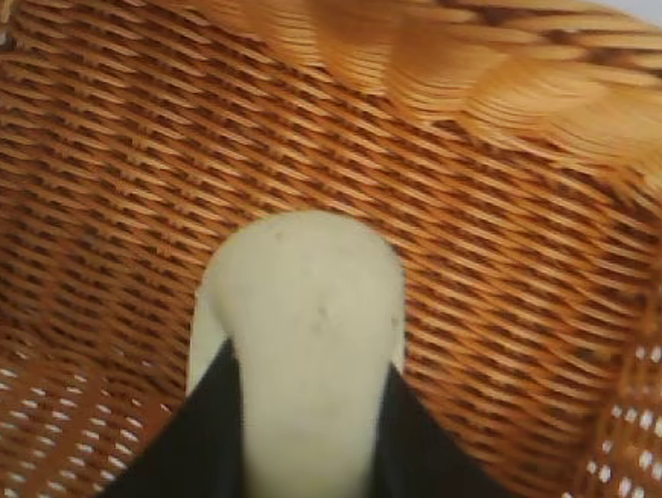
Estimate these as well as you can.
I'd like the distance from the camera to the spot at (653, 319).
9.7 inches.
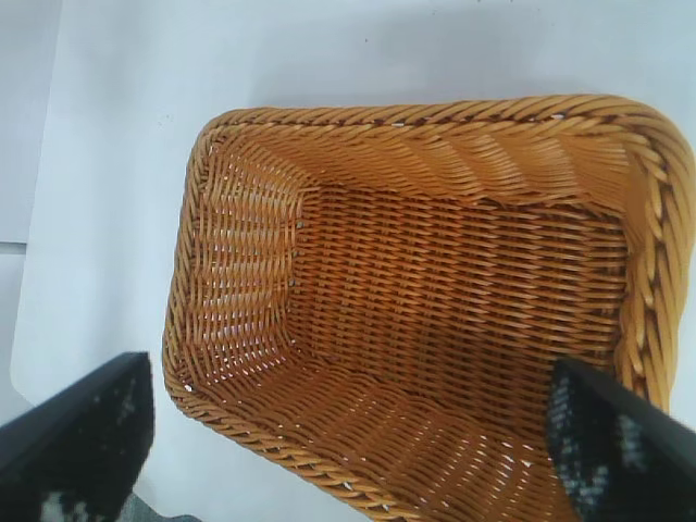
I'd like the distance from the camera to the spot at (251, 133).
13.0 inches.
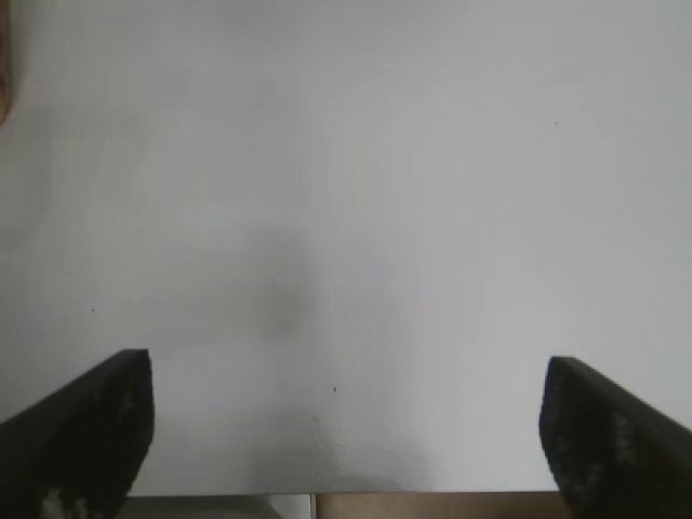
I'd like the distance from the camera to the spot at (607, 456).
3.8 inches.
